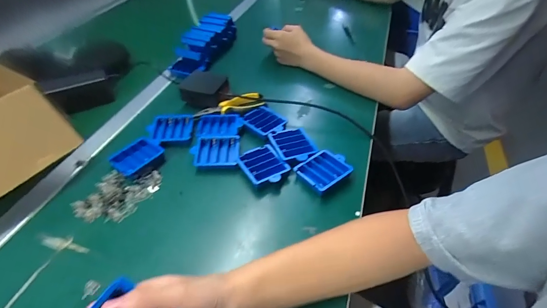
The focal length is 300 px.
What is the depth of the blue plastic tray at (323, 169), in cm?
47.7
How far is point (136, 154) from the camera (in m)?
0.502
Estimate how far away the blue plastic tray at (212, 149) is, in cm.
51.1
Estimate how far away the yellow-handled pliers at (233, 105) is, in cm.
59.4
